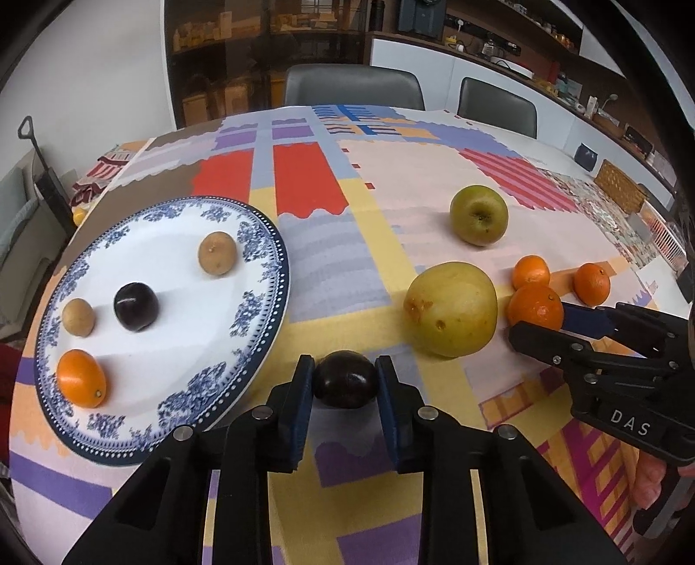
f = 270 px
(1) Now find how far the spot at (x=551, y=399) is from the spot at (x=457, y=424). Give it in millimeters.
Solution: Around 110 mm.
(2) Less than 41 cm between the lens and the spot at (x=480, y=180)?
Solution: Yes.
